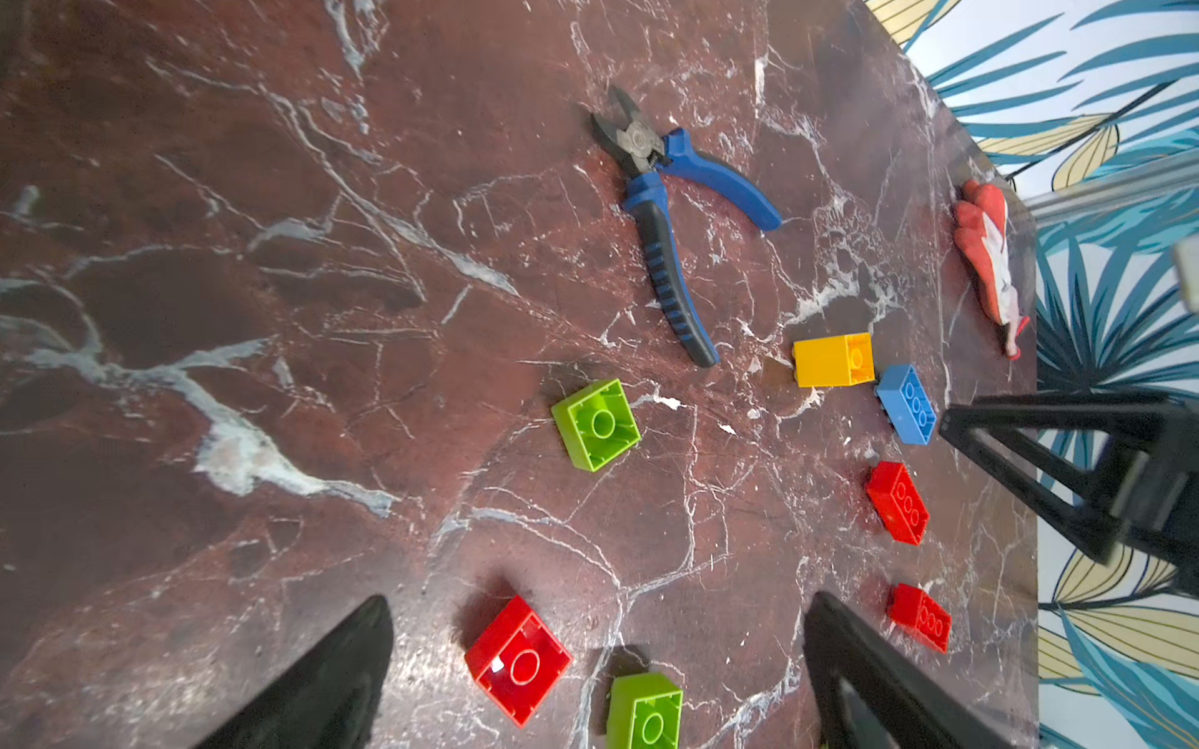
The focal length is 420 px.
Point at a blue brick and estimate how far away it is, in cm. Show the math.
Pixel: (901, 391)
Endpoints: (888, 367), (926, 444)
Apparent span = sqrt((926 - 888)^2 + (444 - 367)^2) = 86 px
True span ≈ 7.3 cm
Distance from the camera = focal length * true span / apparent span = 420 * 7.3 / 86 = 35.7 cm
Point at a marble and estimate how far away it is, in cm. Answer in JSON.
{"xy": [322, 271], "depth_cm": 16.6}
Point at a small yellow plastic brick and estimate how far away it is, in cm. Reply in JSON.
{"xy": [834, 362], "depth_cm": 29.3}
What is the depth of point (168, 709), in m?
0.137
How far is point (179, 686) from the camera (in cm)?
13.9
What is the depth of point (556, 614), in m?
0.210
